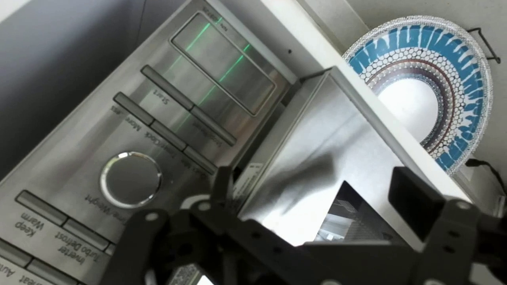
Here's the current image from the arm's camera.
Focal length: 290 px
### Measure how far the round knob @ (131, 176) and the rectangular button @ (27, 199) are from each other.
Approximately 4.5 cm.

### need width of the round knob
Approximately 2.8 cm.

